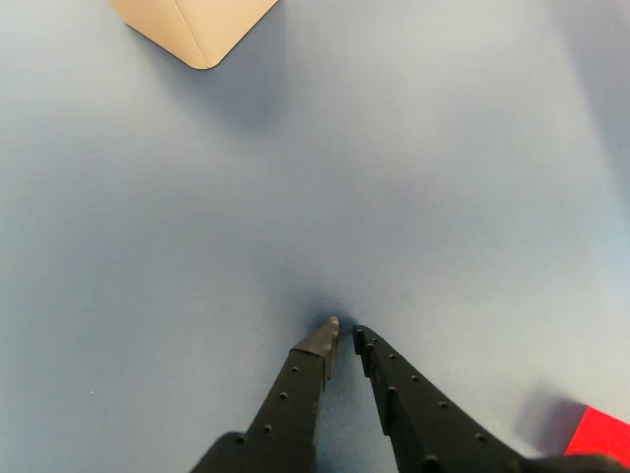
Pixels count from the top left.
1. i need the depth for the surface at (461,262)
~12.2 cm.
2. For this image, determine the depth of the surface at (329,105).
~13.2 cm.
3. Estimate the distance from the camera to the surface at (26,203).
~12.8 cm.
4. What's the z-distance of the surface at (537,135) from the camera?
~12.7 cm.
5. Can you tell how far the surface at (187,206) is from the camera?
~12.7 cm.
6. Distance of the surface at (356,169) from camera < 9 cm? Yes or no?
No.
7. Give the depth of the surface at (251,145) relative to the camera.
~13.0 cm.
